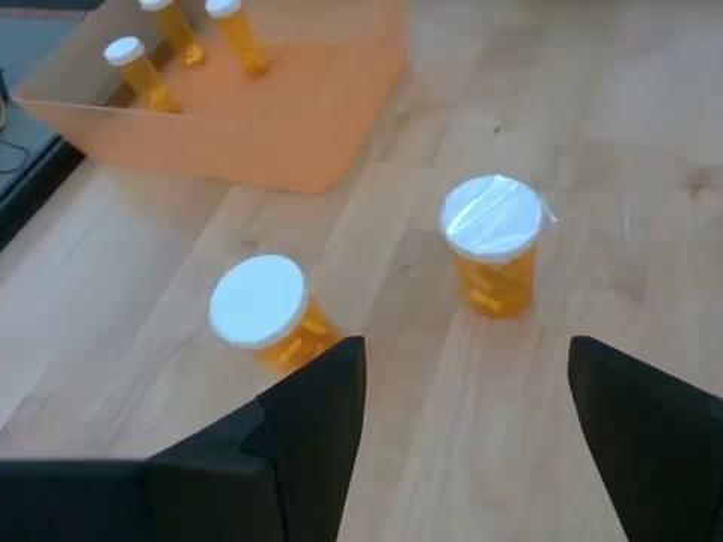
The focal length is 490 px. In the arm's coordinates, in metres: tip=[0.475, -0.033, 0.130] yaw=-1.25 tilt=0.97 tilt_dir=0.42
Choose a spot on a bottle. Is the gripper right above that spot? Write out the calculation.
Bottle: at (125, 54)
Spot straight below the gripper: (493, 488)
Gap right in the image ≈ -0.245 m
Gap up in the image ≈ 0.293 m
Image right, in the arm's axes = (cos(yaw), sin(yaw)) = (cos(-1.25), sin(-1.25)) = (0.315, -0.949)
Image up, in the arm's axes = (-sin(yaw), cos(yaw)) = (0.949, 0.315)
Move = gap right × image right + gap up × image up = -0.245 × (0.315, -0.949) + 0.293 × (0.949, 0.315) = (0.201, 0.325) m
Goal = tip + move = (0.475, -0.033) + (0.201, 0.325) = (0.676, 0.292) m
Distance to move = √(0.201² + 0.325²) = 0.382 m
Lined up (within 0.02 m)? 0.382 ≥ 0.02, so no
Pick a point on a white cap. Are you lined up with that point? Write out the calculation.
White cap: at (259, 298)
Spot straight below the gripper: (493, 488)
Gap right in the image ≈ -0.094 m
Gap up in the image ≈ 0.067 m
Image right, in the arm's axes = (cos(yaw), sin(yaw)) = (cos(-1.25), sin(-1.25)) = (0.315, -0.949)
Image up, in the arm's axes = (-sin(yaw), cos(yaw)) = (0.949, 0.315)
Move = gap right × image right + gap up × image up = -0.094 × (0.315, -0.949) + 0.067 × (0.949, 0.315) = (0.034, 0.110) m
Goal = tip + move = (0.475, -0.033) + (0.034, 0.110) = (0.509, 0.077) m
Distance to move = √(0.034² + 0.110²) = 0.115 m
Lined up (within 0.02 m)? 0.115 ≥ 0.02, so no
